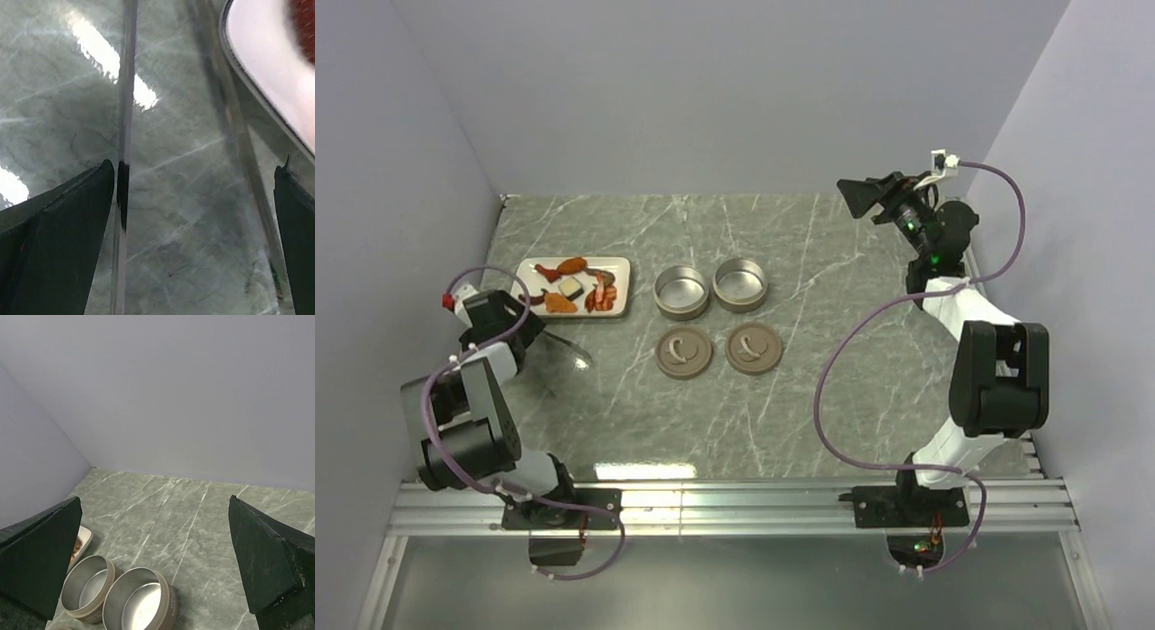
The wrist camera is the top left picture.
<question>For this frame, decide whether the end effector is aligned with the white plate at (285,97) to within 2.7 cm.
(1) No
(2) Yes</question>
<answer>(1)</answer>
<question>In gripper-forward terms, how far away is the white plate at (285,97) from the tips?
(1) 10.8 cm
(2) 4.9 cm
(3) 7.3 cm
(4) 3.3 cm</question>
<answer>(4)</answer>
